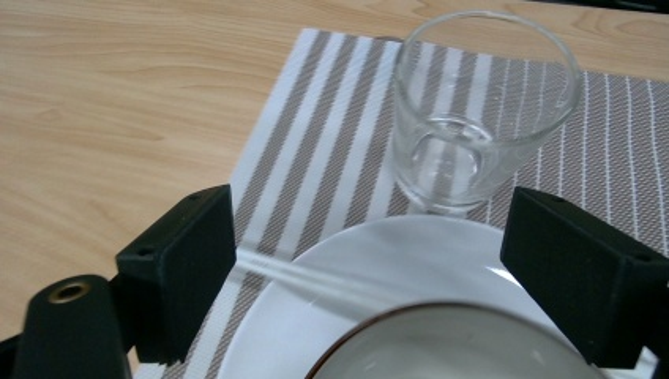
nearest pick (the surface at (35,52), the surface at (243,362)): the surface at (243,362)
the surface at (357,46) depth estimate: 26.9 centimetres
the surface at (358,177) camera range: 22.0 centimetres
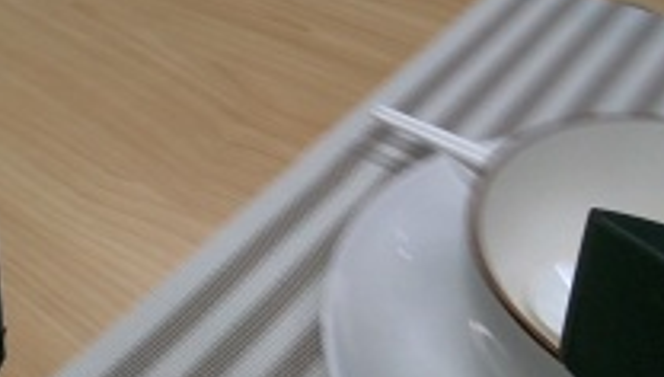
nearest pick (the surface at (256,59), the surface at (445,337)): the surface at (445,337)
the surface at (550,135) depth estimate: 24.3 centimetres
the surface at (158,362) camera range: 25.0 centimetres
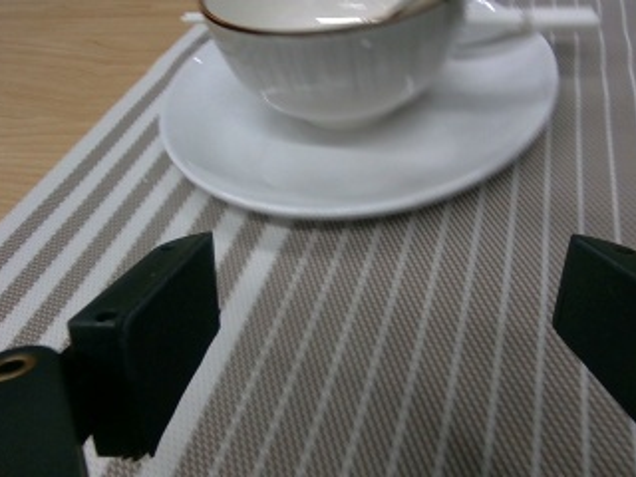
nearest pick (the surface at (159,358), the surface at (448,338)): the surface at (159,358)
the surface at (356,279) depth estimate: 16.6 centimetres
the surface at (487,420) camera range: 12.7 centimetres
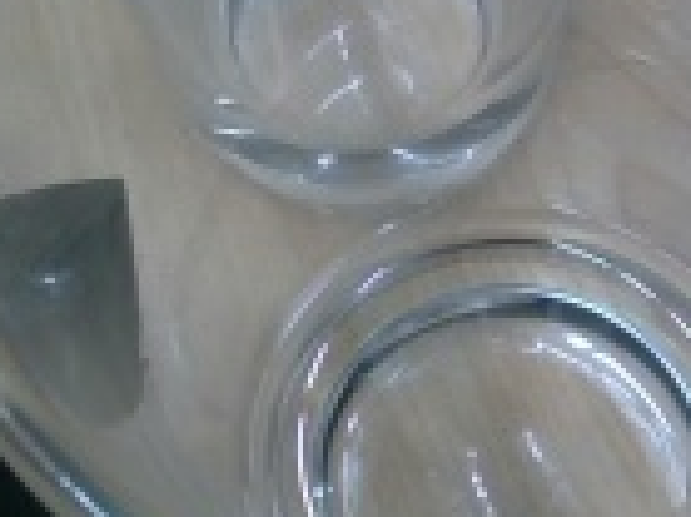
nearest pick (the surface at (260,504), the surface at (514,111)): the surface at (260,504)
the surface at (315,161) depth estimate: 13.6 centimetres
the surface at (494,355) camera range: 13.0 centimetres
